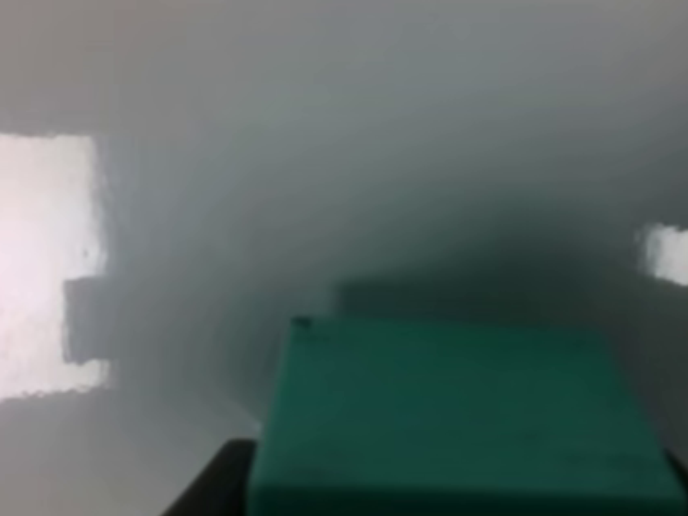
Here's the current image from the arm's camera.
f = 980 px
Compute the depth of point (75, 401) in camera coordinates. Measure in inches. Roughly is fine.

Close to 6 in.

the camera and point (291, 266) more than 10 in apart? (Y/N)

N

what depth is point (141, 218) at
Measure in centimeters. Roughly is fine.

Somewhere near 14 cm.

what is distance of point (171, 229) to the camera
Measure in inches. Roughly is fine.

Around 6 in.

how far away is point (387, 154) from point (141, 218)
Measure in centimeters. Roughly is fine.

Around 4 cm.

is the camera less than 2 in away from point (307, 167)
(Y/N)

N

